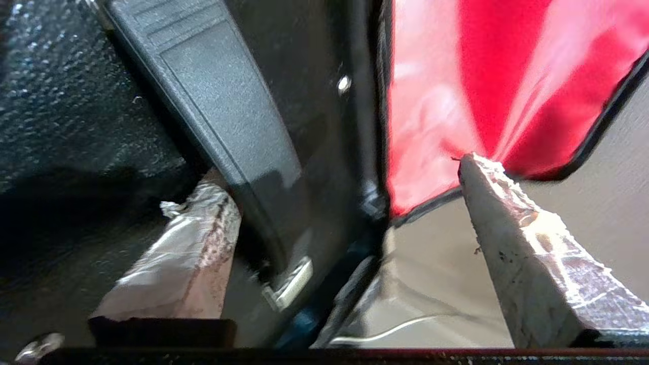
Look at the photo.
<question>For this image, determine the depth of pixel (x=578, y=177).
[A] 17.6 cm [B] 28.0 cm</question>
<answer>B</answer>
